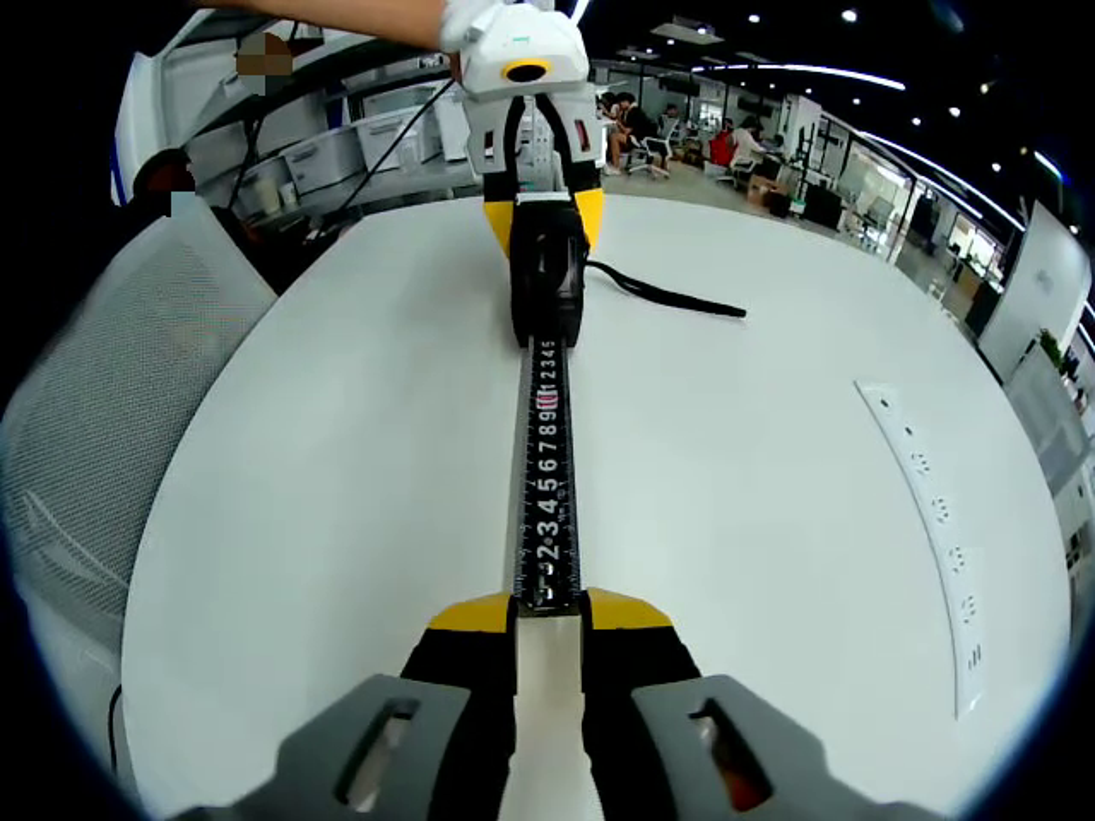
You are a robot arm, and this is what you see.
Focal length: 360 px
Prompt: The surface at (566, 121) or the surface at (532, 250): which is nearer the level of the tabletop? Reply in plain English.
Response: It's the surface at (532, 250).

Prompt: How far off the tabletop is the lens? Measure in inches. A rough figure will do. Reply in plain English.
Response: The camera is at 6 inches.

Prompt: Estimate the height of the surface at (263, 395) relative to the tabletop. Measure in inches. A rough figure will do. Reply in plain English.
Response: It's 0 inches up.

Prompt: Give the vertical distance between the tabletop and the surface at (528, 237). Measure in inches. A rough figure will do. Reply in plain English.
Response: Its height is 3 inches.

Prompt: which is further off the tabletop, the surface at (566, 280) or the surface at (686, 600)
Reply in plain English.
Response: The surface at (566, 280) is higher.

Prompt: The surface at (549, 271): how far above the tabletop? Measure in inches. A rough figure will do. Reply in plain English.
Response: It's 2 inches up.

